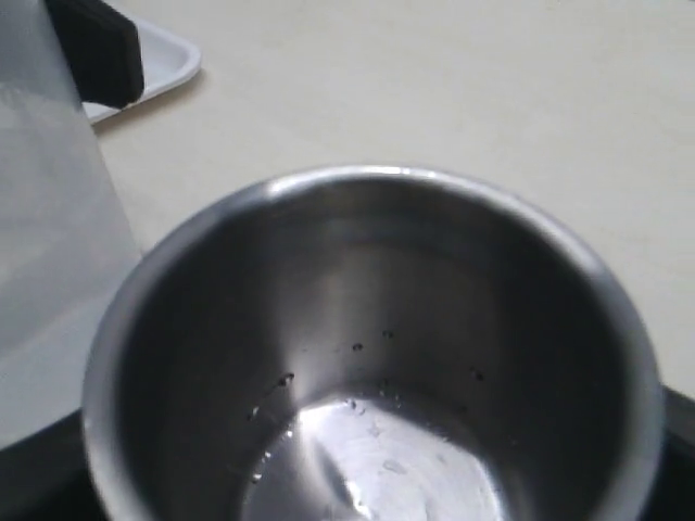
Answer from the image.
Input: How much more remote from the camera is the point at (224, 144) than the point at (586, 220)? [mm]
Output: 47 millimetres
Input: How much more remote from the camera is the point at (187, 21) than the point at (85, 288)? [mm]
Output: 215 millimetres
Input: How much more remote from the camera is the point at (268, 45) than the point at (319, 143)? [mm]
Output: 77 millimetres
